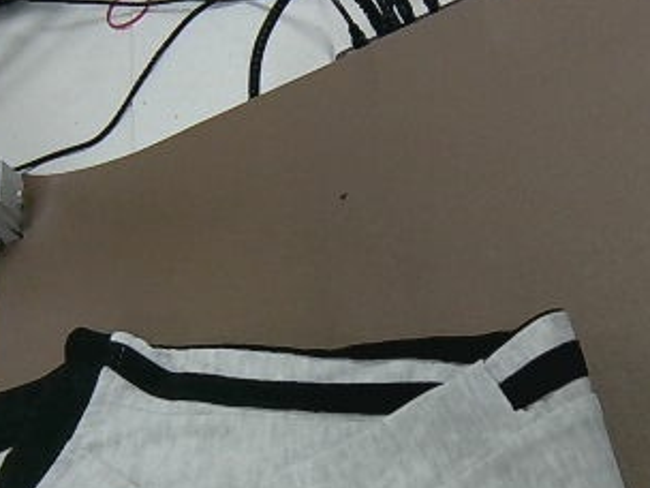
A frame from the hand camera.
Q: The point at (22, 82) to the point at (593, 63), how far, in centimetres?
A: About 51.1 centimetres.
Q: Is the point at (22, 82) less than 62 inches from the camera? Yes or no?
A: Yes.
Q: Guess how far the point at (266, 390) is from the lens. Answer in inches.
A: About 14.4 inches.
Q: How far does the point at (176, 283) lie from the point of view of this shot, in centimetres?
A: About 42.5 centimetres.
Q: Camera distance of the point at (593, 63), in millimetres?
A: About 387 millimetres.
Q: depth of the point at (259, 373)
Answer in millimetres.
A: About 370 millimetres.
